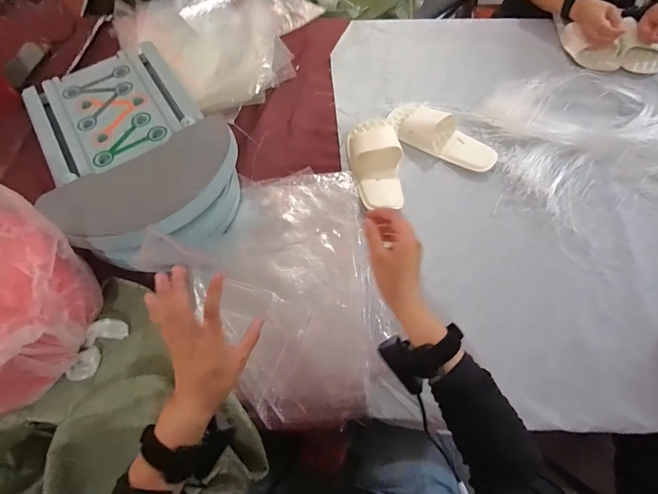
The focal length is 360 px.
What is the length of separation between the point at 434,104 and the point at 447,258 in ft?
1.164

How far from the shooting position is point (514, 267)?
608mm

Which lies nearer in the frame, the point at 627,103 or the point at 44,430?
the point at 44,430

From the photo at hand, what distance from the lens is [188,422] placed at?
1.233ft

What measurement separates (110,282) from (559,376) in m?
0.717

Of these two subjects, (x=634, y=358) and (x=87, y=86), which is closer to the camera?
(x=634, y=358)

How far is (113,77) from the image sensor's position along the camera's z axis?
73.9 centimetres

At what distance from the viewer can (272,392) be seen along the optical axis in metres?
0.509

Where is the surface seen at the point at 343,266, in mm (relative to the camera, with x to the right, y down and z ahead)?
(24, 33, 601)

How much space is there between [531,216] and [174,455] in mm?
655

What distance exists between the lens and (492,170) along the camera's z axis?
693mm

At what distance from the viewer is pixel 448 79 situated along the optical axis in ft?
2.636

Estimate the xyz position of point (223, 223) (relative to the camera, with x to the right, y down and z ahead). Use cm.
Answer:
(-18.4, -4.1, 62.1)

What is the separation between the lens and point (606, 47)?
0.777 metres

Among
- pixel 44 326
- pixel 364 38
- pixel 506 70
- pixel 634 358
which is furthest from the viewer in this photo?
pixel 364 38

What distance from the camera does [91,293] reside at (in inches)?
21.15

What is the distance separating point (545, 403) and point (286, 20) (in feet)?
3.112

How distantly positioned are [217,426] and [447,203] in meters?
0.532

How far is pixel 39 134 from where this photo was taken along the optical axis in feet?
2.209

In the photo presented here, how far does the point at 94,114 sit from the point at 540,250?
0.876m

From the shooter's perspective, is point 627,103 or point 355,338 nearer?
point 355,338

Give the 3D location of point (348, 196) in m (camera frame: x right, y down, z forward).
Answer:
(0.036, -0.093, 0.660)

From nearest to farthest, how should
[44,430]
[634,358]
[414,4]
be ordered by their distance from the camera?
1. [634,358]
2. [44,430]
3. [414,4]
